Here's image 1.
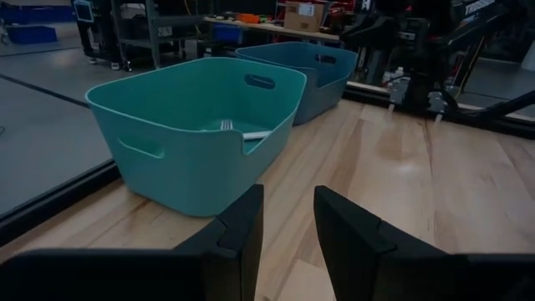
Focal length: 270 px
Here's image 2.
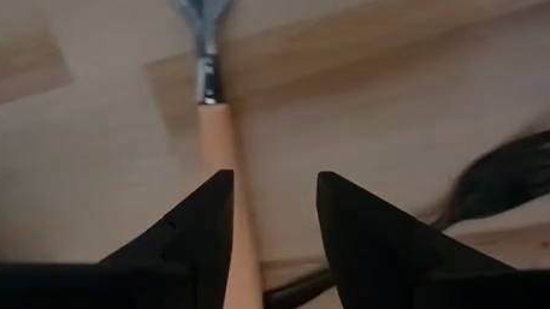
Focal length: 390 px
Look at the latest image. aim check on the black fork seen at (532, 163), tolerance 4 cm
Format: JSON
{"value": false}
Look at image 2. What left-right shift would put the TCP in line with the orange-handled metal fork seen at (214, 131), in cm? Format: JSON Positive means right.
{"right_cm": -2.2}
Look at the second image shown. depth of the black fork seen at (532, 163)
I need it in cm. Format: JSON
{"value_cm": 13.3}
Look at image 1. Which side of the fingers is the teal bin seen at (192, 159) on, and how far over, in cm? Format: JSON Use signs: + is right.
{"right_cm": -8.0}
